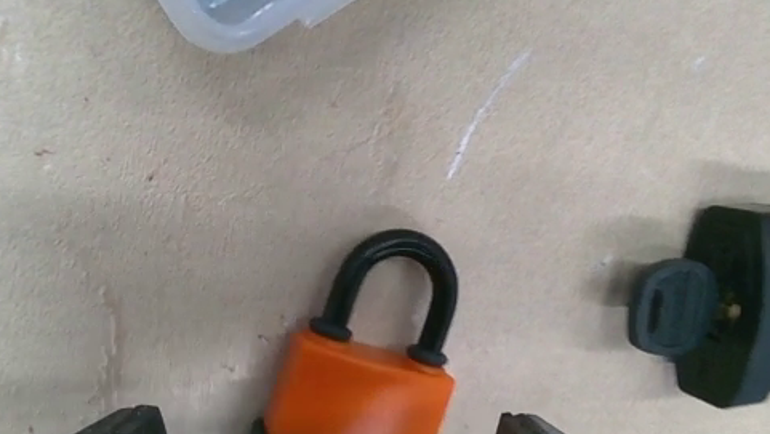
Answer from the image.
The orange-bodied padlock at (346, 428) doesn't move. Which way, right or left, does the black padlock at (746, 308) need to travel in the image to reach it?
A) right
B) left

B)

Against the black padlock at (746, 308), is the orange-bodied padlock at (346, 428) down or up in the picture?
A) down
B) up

A)

